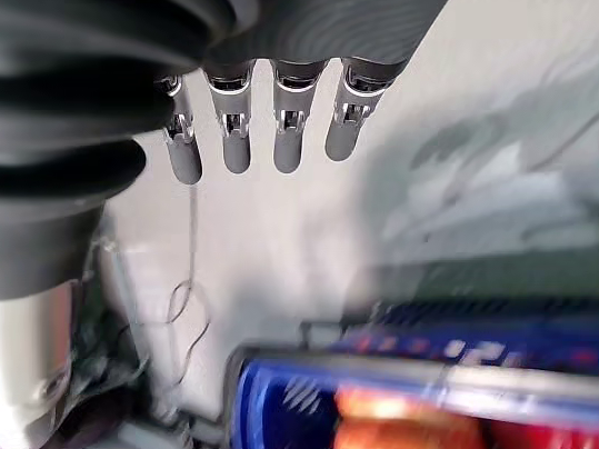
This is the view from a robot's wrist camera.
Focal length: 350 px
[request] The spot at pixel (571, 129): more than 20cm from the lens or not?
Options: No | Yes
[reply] Yes
